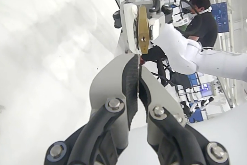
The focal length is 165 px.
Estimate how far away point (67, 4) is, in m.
0.358
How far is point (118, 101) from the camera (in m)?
0.088
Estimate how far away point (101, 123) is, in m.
0.080
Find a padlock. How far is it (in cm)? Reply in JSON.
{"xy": [143, 34], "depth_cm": 18.0}
